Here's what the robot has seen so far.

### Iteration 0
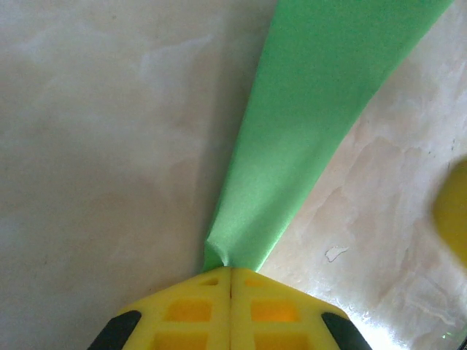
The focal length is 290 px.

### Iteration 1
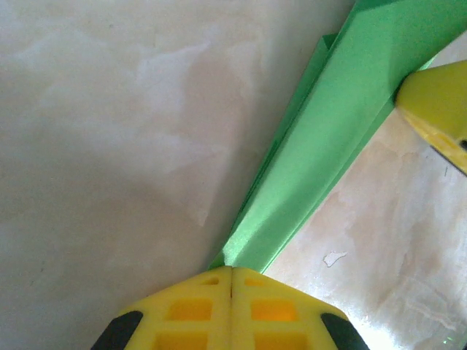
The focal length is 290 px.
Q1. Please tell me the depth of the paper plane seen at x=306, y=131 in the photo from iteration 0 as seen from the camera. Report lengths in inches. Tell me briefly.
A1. Looks like 3.9 in.

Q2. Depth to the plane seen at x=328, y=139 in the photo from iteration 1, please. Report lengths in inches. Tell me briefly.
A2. Looks like 4.1 in.

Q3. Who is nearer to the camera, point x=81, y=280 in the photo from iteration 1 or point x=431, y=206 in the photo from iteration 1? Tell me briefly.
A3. Point x=81, y=280 in the photo from iteration 1, I think.

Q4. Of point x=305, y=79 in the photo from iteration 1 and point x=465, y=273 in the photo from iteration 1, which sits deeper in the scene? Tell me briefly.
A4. Point x=465, y=273 in the photo from iteration 1 is further.

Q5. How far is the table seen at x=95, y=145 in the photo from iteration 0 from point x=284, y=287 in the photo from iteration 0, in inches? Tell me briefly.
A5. Close to 2.3 in.

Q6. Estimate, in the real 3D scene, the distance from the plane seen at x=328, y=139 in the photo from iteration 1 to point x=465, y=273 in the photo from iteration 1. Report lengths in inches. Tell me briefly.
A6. Around 9.6 in, point to point.

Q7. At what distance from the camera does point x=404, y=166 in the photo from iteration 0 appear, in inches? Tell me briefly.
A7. Approximately 5.8 in.

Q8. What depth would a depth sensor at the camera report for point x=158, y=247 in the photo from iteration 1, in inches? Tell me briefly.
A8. Depth: 3.1 in.

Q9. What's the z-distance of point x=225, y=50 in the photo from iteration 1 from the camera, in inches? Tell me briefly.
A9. The camera is 3.1 in from point x=225, y=50 in the photo from iteration 1.

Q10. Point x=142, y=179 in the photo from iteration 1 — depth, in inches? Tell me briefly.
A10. About 2.9 in from the camera.

